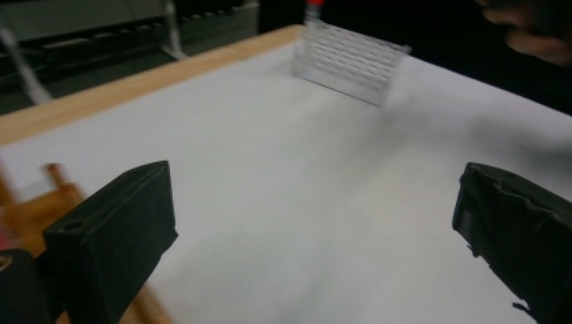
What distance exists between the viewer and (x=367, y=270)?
0.817 ft

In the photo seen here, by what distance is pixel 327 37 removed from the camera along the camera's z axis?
0.45 m

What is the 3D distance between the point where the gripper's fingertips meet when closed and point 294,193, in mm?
193

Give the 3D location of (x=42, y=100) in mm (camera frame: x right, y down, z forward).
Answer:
(-1125, -287, 1341)

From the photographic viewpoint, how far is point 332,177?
1.072 feet

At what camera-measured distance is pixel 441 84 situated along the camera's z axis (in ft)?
1.70

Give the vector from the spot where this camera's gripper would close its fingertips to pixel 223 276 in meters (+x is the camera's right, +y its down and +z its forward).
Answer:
(-0.060, 0.083, 0.121)

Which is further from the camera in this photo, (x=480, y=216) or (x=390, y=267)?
(x=390, y=267)

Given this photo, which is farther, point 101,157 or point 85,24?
point 85,24

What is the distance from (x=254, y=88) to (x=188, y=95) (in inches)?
3.86

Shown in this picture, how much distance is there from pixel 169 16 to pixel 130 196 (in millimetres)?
1895

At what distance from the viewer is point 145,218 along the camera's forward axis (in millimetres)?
74

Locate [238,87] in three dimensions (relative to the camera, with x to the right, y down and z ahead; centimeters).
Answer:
(-7.3, -11.5, 44.7)

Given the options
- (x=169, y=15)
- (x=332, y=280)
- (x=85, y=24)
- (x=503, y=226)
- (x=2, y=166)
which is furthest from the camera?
(x=169, y=15)

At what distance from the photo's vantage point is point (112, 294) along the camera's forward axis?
0.06 metres

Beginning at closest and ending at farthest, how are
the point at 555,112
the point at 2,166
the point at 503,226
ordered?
the point at 503,226
the point at 2,166
the point at 555,112

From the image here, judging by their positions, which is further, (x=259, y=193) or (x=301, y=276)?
(x=259, y=193)

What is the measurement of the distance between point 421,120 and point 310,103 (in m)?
0.16

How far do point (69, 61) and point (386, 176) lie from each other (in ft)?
6.51

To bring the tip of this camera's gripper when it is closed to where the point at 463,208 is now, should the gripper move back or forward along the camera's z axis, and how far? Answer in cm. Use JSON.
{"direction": "back", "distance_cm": 2.9}

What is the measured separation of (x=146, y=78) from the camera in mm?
477

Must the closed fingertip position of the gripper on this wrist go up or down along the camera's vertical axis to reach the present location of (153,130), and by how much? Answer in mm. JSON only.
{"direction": "up", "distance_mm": 47}

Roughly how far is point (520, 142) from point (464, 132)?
0.246 feet

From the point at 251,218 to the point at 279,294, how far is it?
0.08 metres

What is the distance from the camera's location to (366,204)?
0.994 ft

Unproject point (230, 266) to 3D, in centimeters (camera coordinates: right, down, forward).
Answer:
(-4.6, 8.5, 24.1)

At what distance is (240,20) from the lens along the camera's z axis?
7.851 ft
